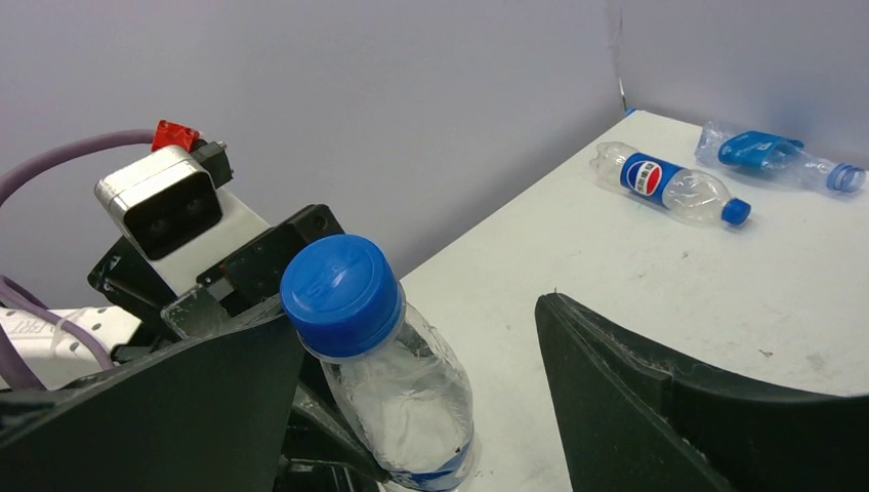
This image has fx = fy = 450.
Of the pair the blue label seen at <647, 171> and the blue cap seen at <339, 284>, the one farther out is the blue label.
Width-wise, the blue cap seen at <339, 284> comes in at 2.8 cm.
